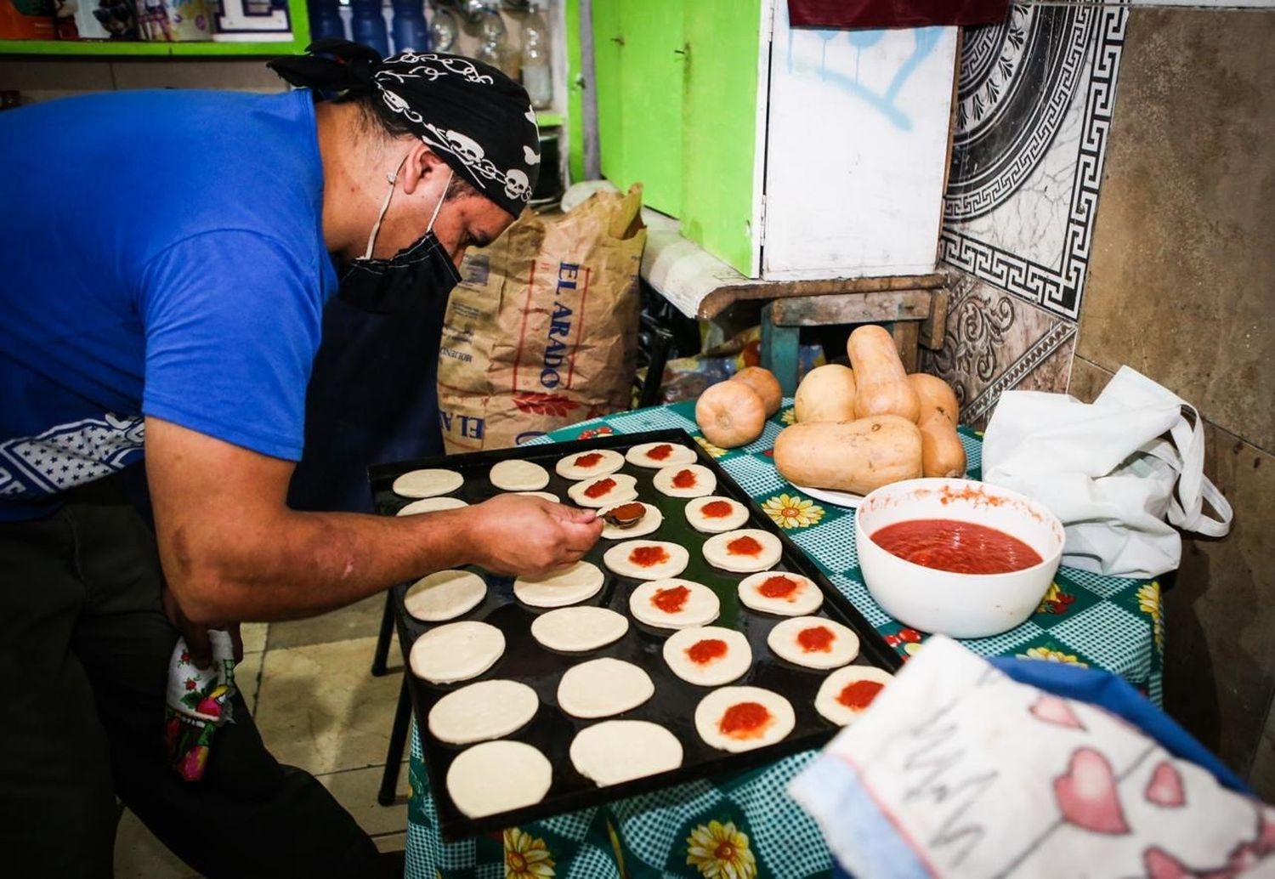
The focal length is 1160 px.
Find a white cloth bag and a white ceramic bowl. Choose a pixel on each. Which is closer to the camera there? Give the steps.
White cloth bag: at (1108, 471), depth ≈ 128.6 cm
White ceramic bowl: at (949, 587), depth ≈ 112.5 cm
Comparison: 112.5 < 128.6
Closer to the camera: white ceramic bowl
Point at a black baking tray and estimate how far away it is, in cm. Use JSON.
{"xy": [625, 649], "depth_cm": 119.8}
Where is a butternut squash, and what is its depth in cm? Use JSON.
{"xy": [849, 453], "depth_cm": 139.1}
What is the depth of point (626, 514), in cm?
140.7
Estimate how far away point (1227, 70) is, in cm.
124.8
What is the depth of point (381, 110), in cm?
122.4
